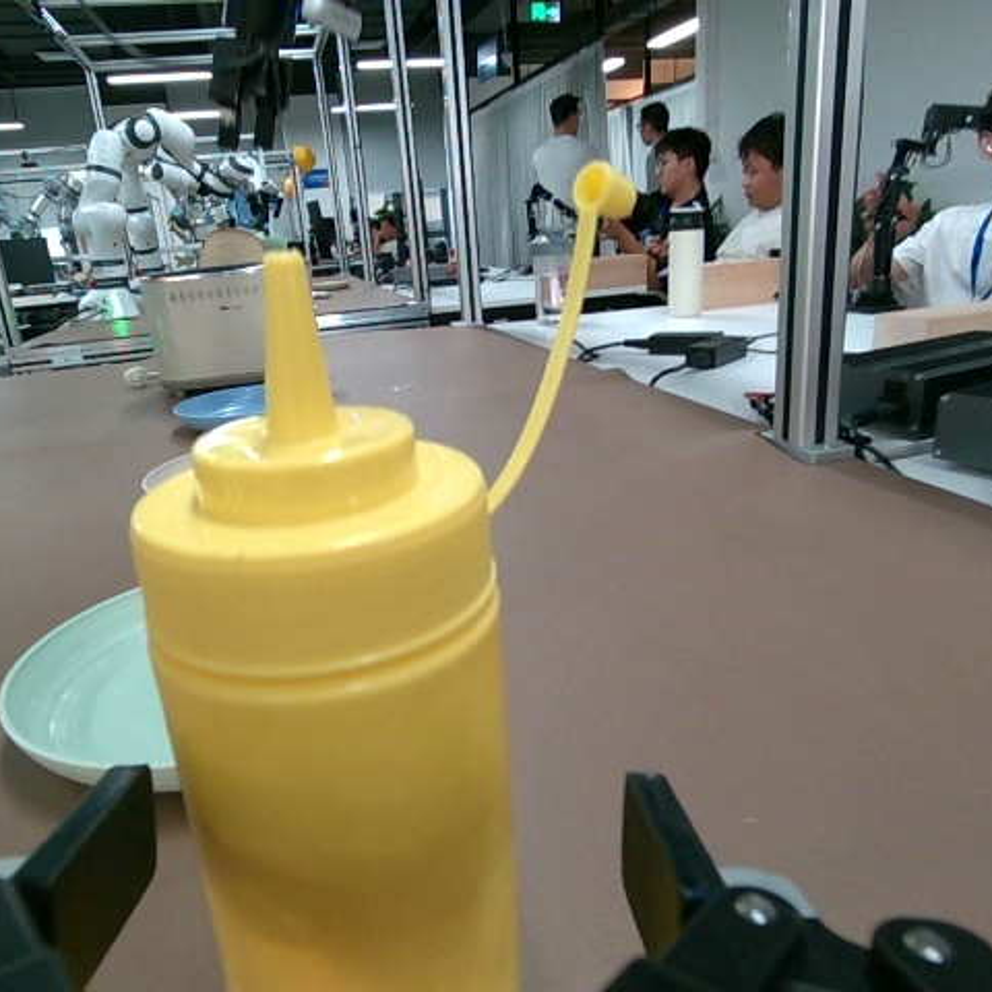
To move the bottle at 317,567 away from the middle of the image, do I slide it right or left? left
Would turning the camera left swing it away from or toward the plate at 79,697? toward
